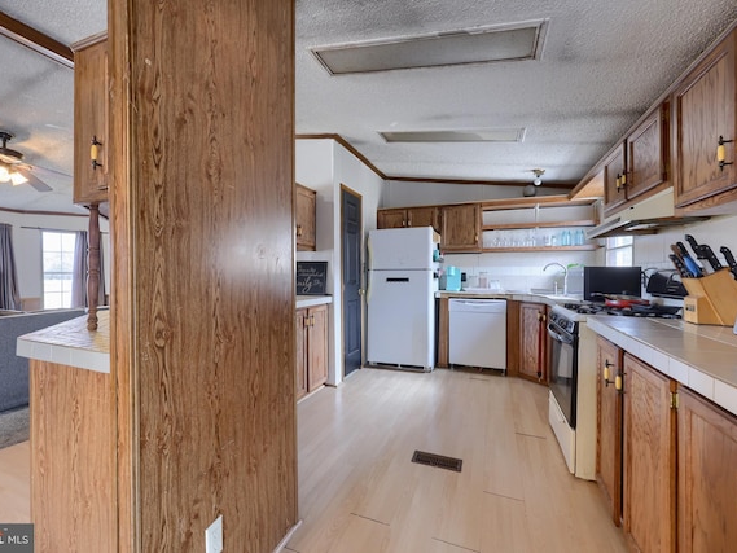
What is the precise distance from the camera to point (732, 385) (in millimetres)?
776

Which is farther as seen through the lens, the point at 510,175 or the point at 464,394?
the point at 510,175

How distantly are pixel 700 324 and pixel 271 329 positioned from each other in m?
1.89

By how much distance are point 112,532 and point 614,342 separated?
6.41ft

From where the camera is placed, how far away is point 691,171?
163 centimetres

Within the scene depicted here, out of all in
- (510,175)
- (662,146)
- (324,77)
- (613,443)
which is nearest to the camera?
(613,443)

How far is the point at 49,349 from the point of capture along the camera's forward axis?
1.09 meters

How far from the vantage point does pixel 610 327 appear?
5.15ft

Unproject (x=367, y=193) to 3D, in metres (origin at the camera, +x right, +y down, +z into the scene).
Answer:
(-0.02, -1.03, 4.30)

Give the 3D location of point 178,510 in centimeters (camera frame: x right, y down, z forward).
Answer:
(-53, 66, 95)

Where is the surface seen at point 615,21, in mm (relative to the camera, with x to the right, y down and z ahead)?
(1212, -1254, 1735)

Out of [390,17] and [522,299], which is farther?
[522,299]

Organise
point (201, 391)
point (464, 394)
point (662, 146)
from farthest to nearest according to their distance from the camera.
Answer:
point (464, 394) → point (662, 146) → point (201, 391)

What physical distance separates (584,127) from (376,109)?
175cm

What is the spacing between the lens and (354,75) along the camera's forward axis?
2297 millimetres

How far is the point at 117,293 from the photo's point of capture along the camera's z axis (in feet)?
2.69

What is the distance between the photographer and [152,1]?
0.87 m

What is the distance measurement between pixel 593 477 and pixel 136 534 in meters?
2.11

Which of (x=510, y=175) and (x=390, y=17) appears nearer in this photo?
(x=390, y=17)

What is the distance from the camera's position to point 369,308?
4088mm

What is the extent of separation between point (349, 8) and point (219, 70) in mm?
956

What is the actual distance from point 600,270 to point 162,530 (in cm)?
312

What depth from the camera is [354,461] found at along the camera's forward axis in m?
2.07
